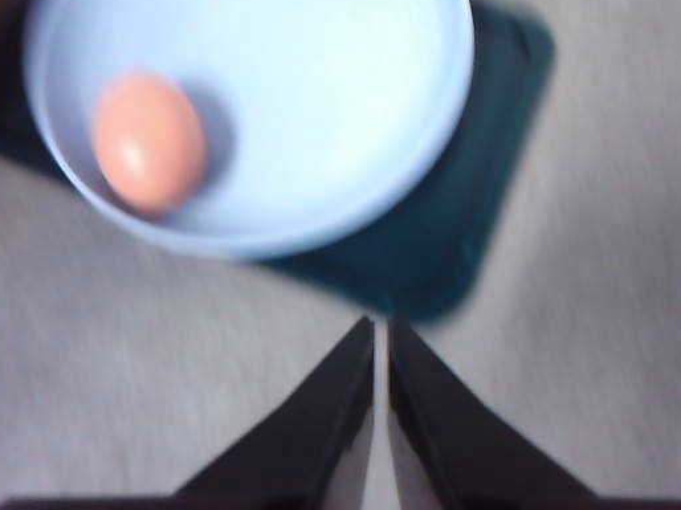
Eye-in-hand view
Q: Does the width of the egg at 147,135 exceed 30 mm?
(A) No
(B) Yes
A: (B)
